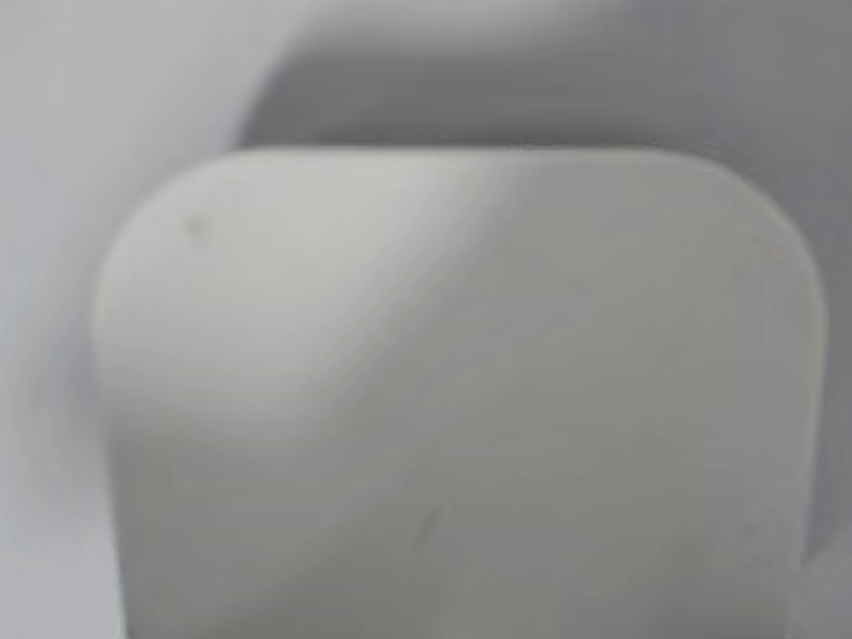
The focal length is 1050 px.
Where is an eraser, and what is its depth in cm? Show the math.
Location: (458, 494)
Edge pixels: (123, 588), (792, 588)
Span in pixels = 792 − 123 = 669 px
Real span ≈ 6.1 cm
Depth = focal length × real span ÷ span in pixels = 1050 × 6.1 ÷ 669 = 9.6 cm
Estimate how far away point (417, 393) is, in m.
0.091
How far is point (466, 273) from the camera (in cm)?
8.9
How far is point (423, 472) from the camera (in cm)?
9.3
